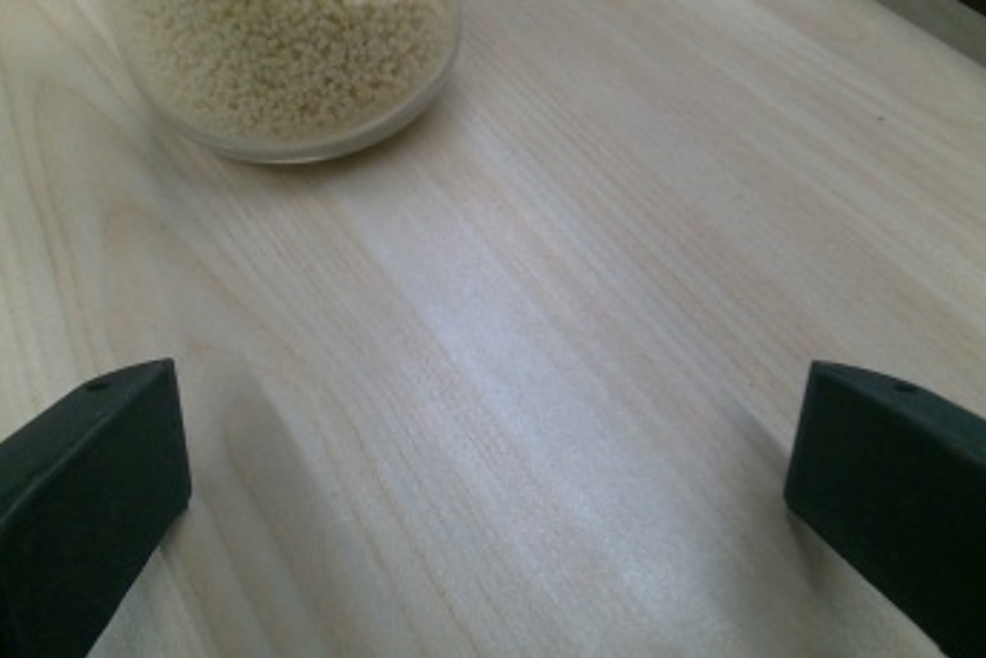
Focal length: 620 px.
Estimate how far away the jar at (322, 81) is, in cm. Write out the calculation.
True span ≈ 6.5 cm
Edge pixels: (138, 81), (444, 81)
Span in the image = 444 − 138 = 306 px
Distance from the camera = focal length × true span / span in the image = 620 × 6.5 / 306 = 13.2 cm
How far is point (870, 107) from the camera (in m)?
0.160
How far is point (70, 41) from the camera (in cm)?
16.8
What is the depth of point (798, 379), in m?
0.123
